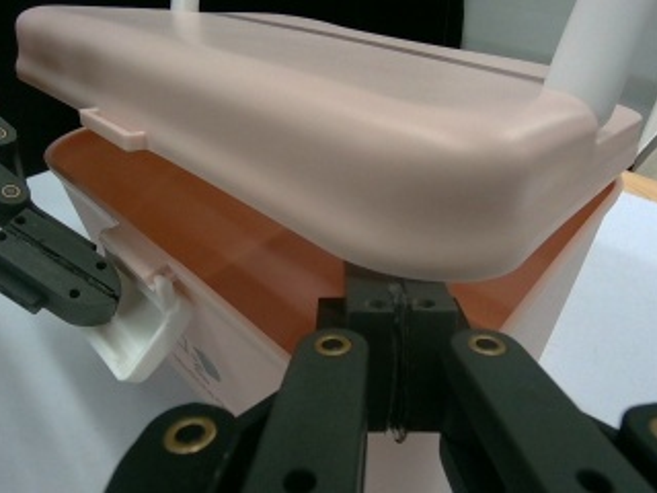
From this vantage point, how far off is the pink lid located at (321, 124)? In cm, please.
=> 7.8 cm
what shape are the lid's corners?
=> The lid's corners are rounded.
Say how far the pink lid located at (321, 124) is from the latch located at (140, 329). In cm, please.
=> 9.8 cm
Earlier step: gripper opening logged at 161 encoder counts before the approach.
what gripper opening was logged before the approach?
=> 161 encoder counts
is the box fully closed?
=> No, there's a gap between the lid and the base.
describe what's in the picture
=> Black gripper fingers are at the front edge of a pale pink plastic box with its lid partly raised, while another black gripper is beside the white clasp on the left.
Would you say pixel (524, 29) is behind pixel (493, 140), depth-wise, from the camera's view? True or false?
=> true
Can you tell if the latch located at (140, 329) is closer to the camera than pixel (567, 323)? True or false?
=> true
